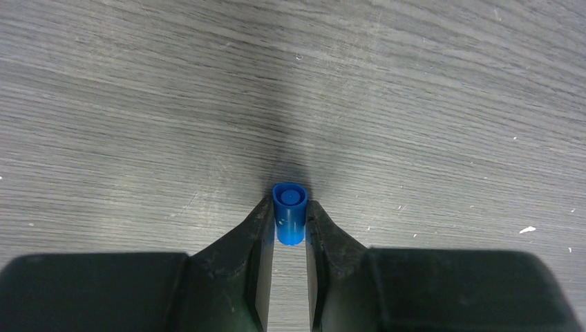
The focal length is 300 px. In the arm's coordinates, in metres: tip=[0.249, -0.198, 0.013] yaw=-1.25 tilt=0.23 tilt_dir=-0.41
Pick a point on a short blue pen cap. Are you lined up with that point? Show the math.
Short blue pen cap: pixel (288, 213)
Going straight down, the gripper lands at: (287, 203)
Gap right in the image ~ -0.001 m
Gap up in the image ~ 0.009 m, ignoring height (the point only appears below the landing spot because of the viewpoint)
Image right, in the arm's axes = (cos(yaw), sin(yaw)) = (cos(-1.25), sin(-1.25)) = (0.315, -0.949)
Image up, in the arm's axes = (-sin(yaw), cos(yaw)) = (0.949, 0.315)
Move = gap right * image right + gap up * image up = -0.001 * (0.315, -0.949) + 0.009 * (0.949, 0.315) = (0.008, 0.004) m
Target = tip + move = (0.249, -0.198) + (0.008, 0.004) = (0.257, -0.194) m
Distance to move = sqrt(0.008**2 + 0.004**2) = 0.009 m
Lined up (within 0.02 m)? 0.009 < 0.02, so yes
